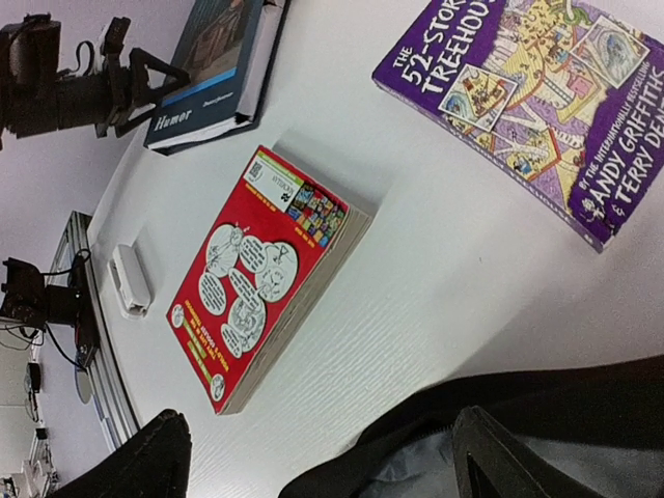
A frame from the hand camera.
Input: If this photo were placed immediately to the right of another photo, would the purple-covered book be closer to the join than to this photo's outer edge?
Output: No
Input: Relative to the purple-covered book, which way, left or right in the camera view, is the gripper's sideways misalignment?
Output: Left
